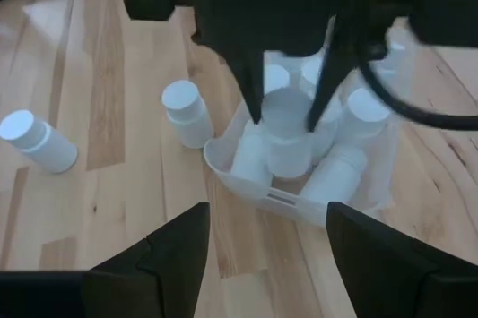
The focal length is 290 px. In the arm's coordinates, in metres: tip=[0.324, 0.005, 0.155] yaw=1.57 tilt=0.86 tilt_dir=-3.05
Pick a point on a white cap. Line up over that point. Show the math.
White cap: at (21, 130)
Going straight down, the gripper lands at: (274, 275)
Gap right in the image ≈ -0.235 m
Gap up in the image ≈ 0.124 m
Image right, in the arm's axes = (cos(yaw), sin(yaw)) = (cos(1.57), sin(1.57)) = (0.001, 1.000)
Image up, in the arm's axes = (-sin(yaw), cos(yaw)) = (-1.000, 0.001)
Move = gap right × image right + gap up × image up = -0.235 × (0.001, 1.000) + 0.124 × (-1.000, 0.001) = (-0.124, -0.235) m
Goal = tip + move = (0.324, 0.005) + (-0.124, -0.235) = (0.200, -0.230) m
Distance to move = √((-0.124)² + (-0.235)²) = 0.266 m
Lined up to begin with (within 0.02 m)? 0.266 ≥ 0.02, so no
